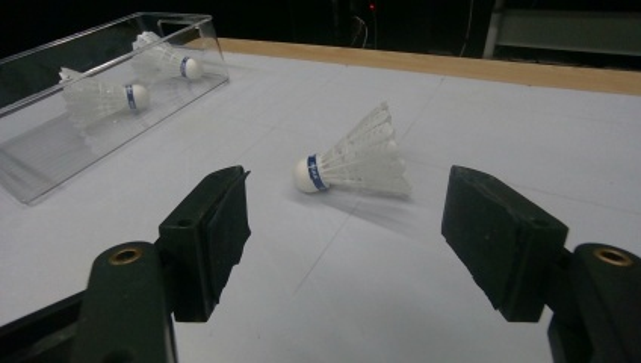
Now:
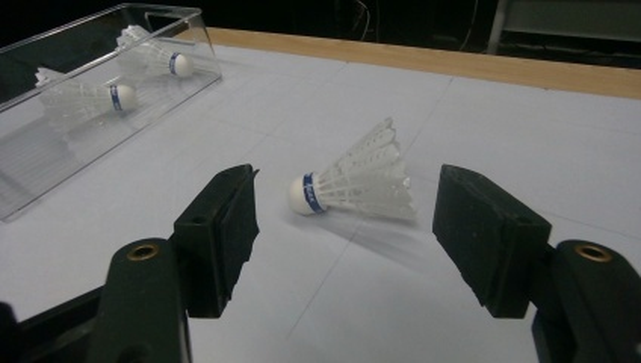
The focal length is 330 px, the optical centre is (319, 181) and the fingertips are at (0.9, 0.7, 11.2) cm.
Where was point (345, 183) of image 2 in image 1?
[345, 161]
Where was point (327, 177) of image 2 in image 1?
[329, 157]
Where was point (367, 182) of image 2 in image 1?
[365, 159]
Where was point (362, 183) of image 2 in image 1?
[360, 160]
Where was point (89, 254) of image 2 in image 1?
[109, 231]
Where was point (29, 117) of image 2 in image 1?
[52, 113]
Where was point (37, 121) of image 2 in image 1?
[58, 118]
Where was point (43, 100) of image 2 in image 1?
[65, 96]
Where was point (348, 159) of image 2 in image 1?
[347, 140]
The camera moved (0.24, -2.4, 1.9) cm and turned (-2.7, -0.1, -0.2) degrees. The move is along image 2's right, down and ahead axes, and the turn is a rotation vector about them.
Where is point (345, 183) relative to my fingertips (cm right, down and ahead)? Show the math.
In image 1: (345, 161)
Lens distortion: small
Without the rotation = (345, 161) rotated by (2.7, 0.1, 0.2) degrees = (346, 145)
Shift in y = 145 - 183 = -38 px
Pixels from centre = 145 - 181 = -36 px
Depth = (focal length * move down - pixels from centre * move ahead) / shift = (330 * (-2.4) - (-36) * 1.9) / (-38) = (-792 - (-68.4)) / (-38) = -723.6 / (-38) = 19.0 cm
Right of the camera = (x - centre x) * depth / focal length = (345 - 319) * 19.0 / 330 = 1.5 cm
Down from the camera = (y - centre y) * depth / focal length = (183 - 181) * 19.0 / 330 = 0.1 cm
Offset = (right, down, depth) - fingertips = (1.5, 0.1, 19.0) - (0.9, 0.7, 11.2) = (0.6, -0.6, 7.8) cm
Between the fingers? no
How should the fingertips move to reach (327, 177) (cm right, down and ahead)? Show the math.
In image 1: (329, 157)
Lens distortion: small
Without the rotation = (329, 157) rotated by (2.7, 0.1, 0.2) degrees = (330, 141)
Shift in y = 141 - 177 = -36 px
Pixels from centre = 141 - 181 = -40 px
Depth = (focal length * move down - pixels from centre * move ahead) / shift = (330 * (-2.4) - (-40) * 1.9) / (-36) = (-792 - (-76)) / (-36) = -716 / (-36) = 19.9 cm
Right of the camera = (x - centre x) * depth / focal length = (327 - 319) * 19.9 / 330 = 0.5 cm
Down from the camera = (y - centre y) * depth / focal length = (177 - 181) * 19.9 / 330 = -0.2 cm
Offset = (right, down, depth) - fingertips = (0.5, -0.2, 19.9) - (0.9, 0.7, 11.2) = (-0.4, -0.9, 8.7) cm
Between the fingers? no
